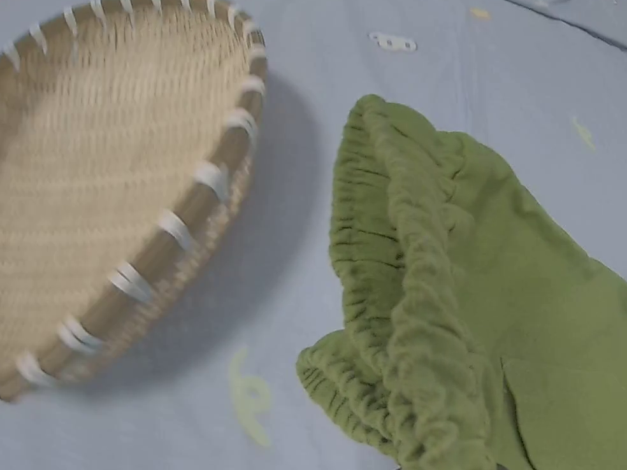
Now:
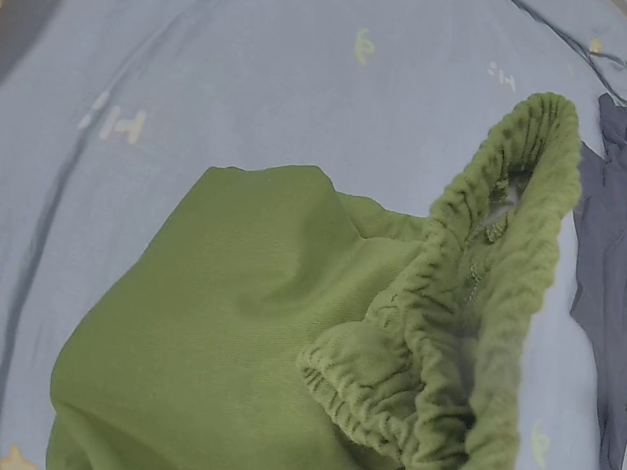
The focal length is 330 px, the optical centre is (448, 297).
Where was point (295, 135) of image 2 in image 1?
[604, 225]
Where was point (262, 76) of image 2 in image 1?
[559, 181]
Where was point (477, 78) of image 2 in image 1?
out of view
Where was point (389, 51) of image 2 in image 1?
[597, 130]
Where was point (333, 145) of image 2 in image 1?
[624, 225]
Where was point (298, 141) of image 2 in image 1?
[608, 229]
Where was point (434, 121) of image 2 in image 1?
out of view
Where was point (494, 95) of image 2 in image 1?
out of view
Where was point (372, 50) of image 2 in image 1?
[591, 134]
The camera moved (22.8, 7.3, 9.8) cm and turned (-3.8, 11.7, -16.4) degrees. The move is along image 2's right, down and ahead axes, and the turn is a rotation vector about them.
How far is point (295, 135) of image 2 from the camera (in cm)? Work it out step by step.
Match in image 1: (604, 225)
Lens distortion: too large to triangulate
Estimated depth ≈ 23.0 cm
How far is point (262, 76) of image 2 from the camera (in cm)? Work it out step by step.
Match in image 1: (559, 181)
Lens distortion: too large to triangulate
Estimated depth ≈ 21.6 cm
